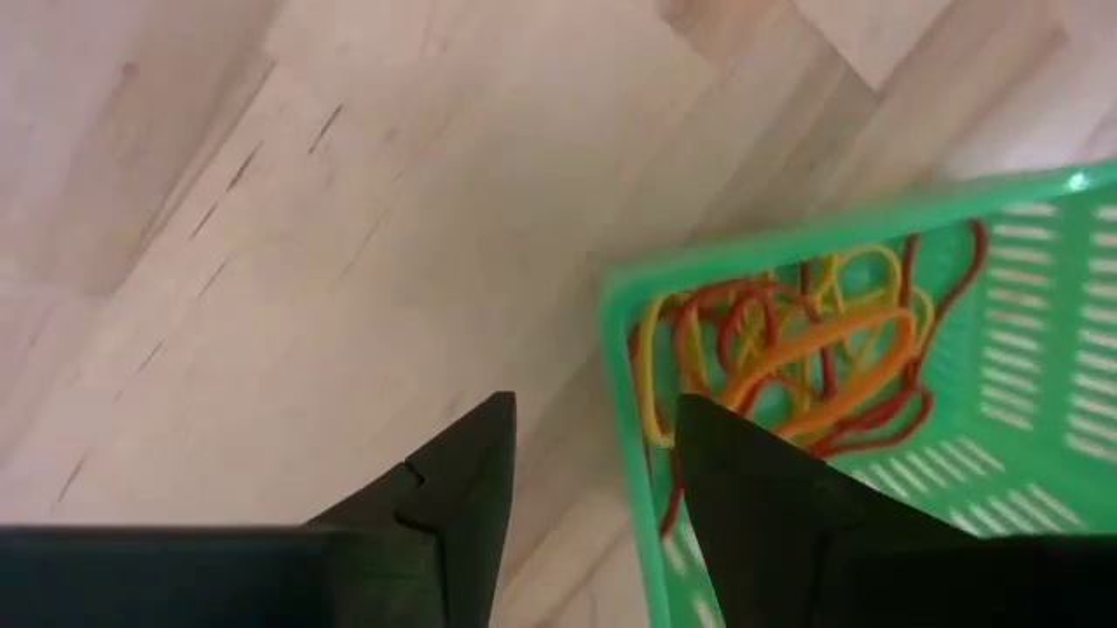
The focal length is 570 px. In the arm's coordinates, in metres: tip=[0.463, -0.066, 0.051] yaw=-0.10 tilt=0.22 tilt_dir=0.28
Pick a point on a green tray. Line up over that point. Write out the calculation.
Green tray: pixel (1006, 464)
Going straight down, the gripper lands at: (553, 329)
Gap right in the image ≈ 0.145 m
Gap up in the image ≈ -0.048 m
Image right, in the arm's axes = (cos(yaw), sin(yaw)) = (cos(-0.10), sin(-0.10)) = (0.995, -0.100)
Image up, in the arm's axes = (-sin(yaw), cos(yaw)) = (0.100, 0.995)
Move = gap right × image right + gap up × image up = 0.145 × (0.995, -0.100) + (-0.048) × (0.100, 0.995) = (0.139, -0.062) m
New position = tip + move = (0.463, -0.066) + (0.139, -0.062) = (0.602, -0.128) m
Length of the move = √(0.139² + (-0.062)²) = 0.152 m
Already lined up (within 0.02 m)? 0.152 ≥ 0.02, so no
